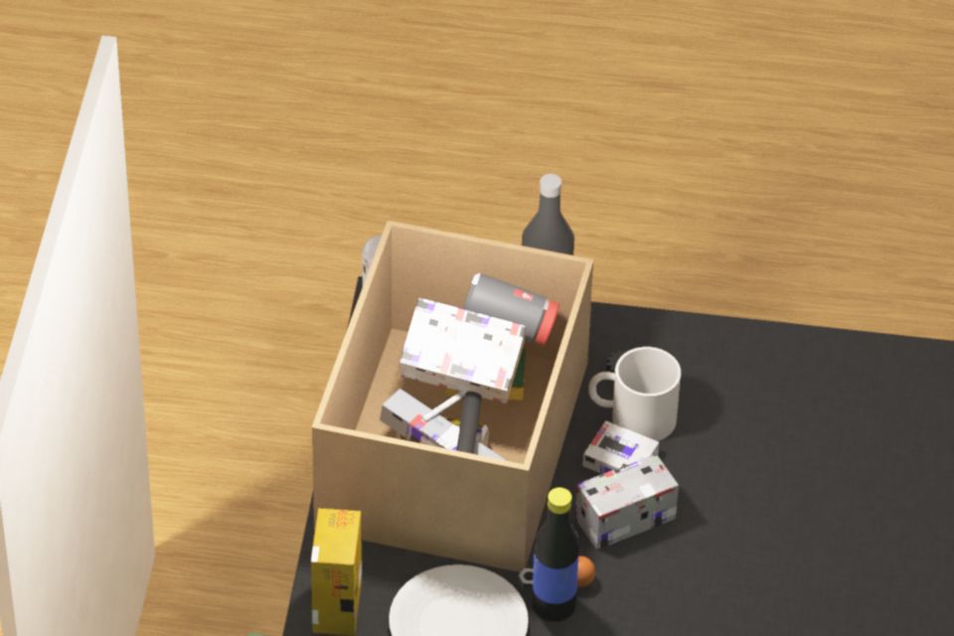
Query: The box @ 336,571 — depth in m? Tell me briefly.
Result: The box @ 336,571 has a depth from the camera of 4.83 meters.
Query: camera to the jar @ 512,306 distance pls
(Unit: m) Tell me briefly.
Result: The jar @ 512,306 lies at roughly 5.08 meters from the camera.
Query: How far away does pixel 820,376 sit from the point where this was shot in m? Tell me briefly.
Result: Along the camera's viewing axis, pixel 820,376 is 5.26 meters out.
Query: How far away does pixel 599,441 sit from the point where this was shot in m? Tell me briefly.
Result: The distance from the camera to pixel 599,441 is 5.13 meters.
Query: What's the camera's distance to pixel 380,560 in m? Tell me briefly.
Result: The estimated depth of pixel 380,560 from the camera is 5.01 meters.
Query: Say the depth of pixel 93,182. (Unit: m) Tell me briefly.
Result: In this image, the depth of pixel 93,182 is roughly 5.05 meters.
